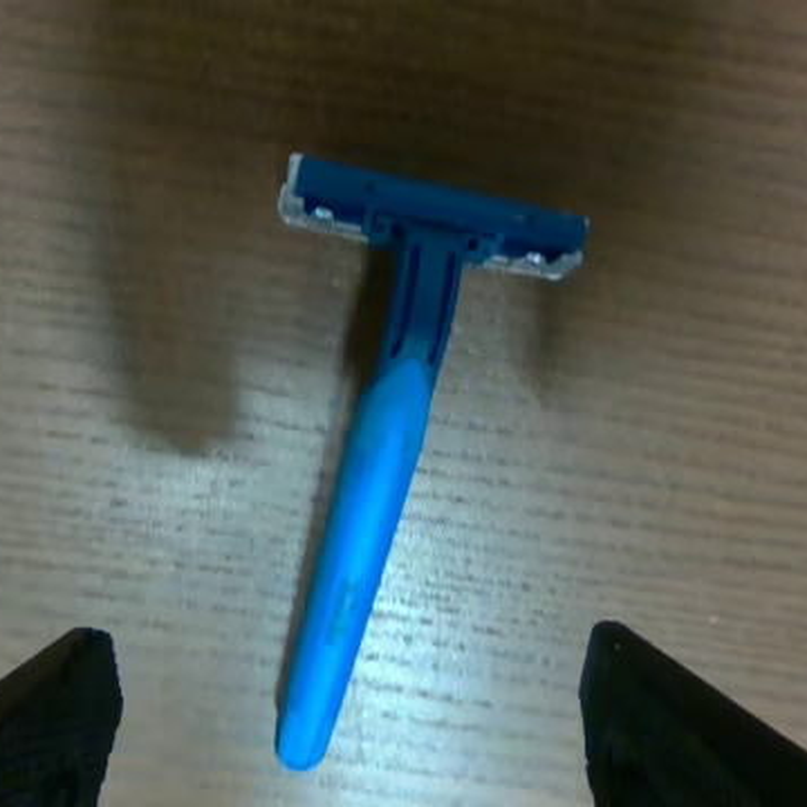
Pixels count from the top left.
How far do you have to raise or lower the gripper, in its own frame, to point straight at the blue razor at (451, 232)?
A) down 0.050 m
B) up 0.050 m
B)
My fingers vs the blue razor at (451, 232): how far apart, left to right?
right 0.017 m
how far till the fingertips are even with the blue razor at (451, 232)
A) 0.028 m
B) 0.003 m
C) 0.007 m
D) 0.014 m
A)
